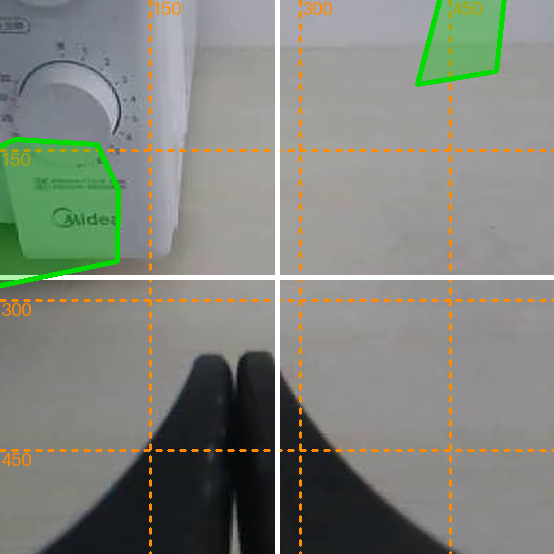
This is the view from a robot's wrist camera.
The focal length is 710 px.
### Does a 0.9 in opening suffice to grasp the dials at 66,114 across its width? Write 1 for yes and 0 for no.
0

